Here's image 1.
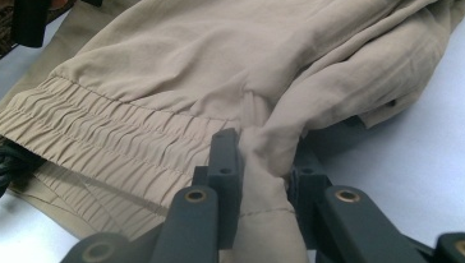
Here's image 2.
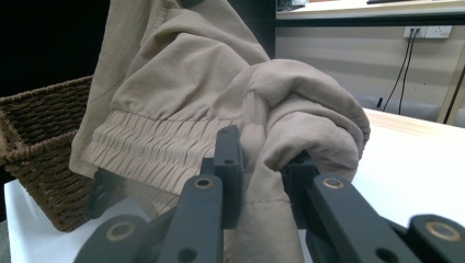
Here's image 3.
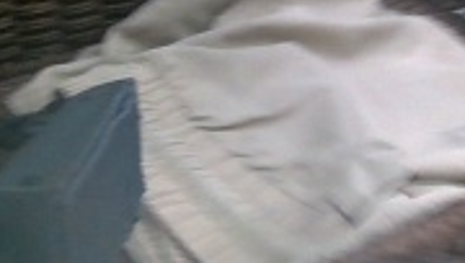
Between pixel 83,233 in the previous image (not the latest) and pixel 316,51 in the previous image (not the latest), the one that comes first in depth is pixel 83,233 in the previous image (not the latest).
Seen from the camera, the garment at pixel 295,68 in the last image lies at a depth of 12.3 inches.
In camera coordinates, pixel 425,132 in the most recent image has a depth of 11.8 inches.
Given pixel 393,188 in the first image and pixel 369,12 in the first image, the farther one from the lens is pixel 393,188 in the first image.
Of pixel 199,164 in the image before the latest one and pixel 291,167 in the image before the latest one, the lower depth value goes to pixel 291,167 in the image before the latest one.
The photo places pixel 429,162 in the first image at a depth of 5.1 inches.
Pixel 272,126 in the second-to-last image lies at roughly 4.1 inches from the camera.
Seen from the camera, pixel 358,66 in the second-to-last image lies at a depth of 54.0 inches.
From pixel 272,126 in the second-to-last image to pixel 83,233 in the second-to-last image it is 11.9 inches.
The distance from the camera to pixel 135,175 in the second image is 6.5 inches.
